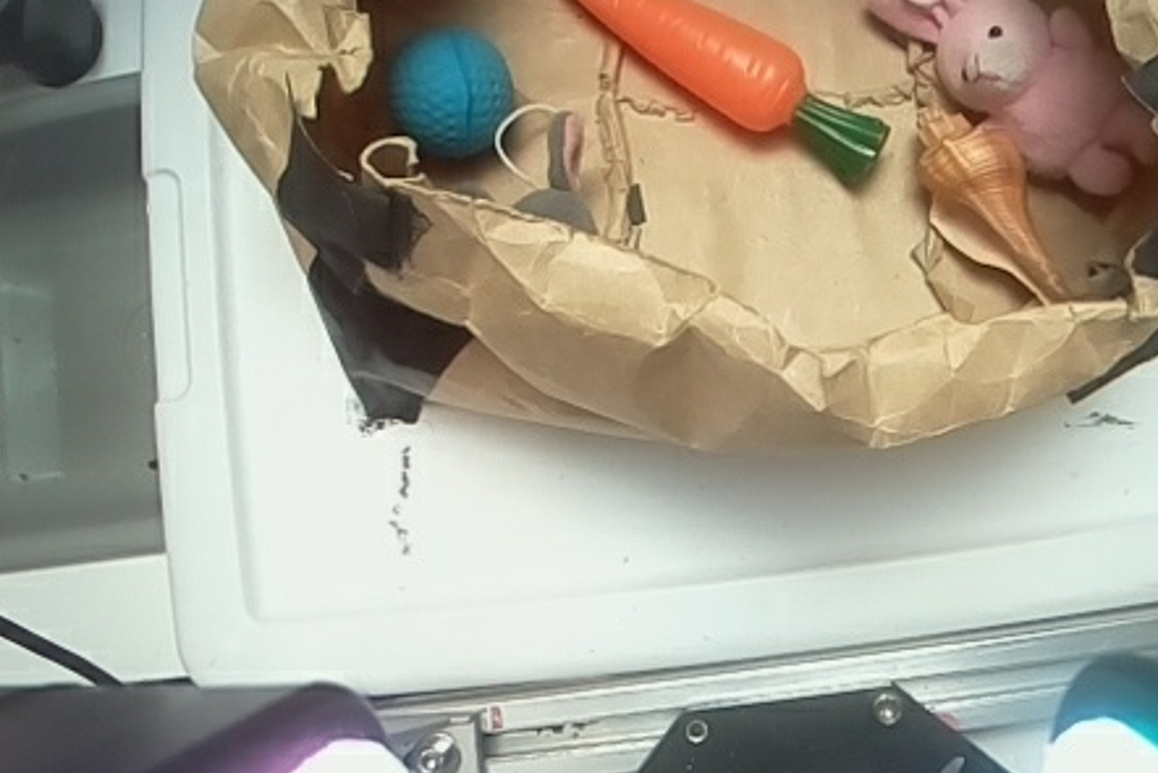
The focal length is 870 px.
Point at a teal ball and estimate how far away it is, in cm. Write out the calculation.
Pixel: (446, 90)
Edges: (454, 27), (454, 158)
Size in the image = 158 - 27 = 131 px
Actual size: about 4.2 cm
Distance from the camera = focal length * actual size / size in the image = 870 * 4.2 / 131 = 27.9 cm
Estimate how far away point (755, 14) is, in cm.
30.1
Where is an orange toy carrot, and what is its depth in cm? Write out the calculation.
Pixel: (687, 37)
Edges: (697, 94), (736, 20)
Size in the image = sqrt((736 - 697)^2 + (94 - 20)^2) = 84 px
Actual size: about 2.7 cm
Distance from the camera = focal length * actual size / size in the image = 870 * 2.7 / 84 = 28.0 cm
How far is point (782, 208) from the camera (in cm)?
29.7
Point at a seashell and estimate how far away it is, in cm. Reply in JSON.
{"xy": [989, 195], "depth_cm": 26.6}
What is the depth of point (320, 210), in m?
0.197
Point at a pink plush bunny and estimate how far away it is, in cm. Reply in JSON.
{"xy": [1017, 66], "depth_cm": 26.3}
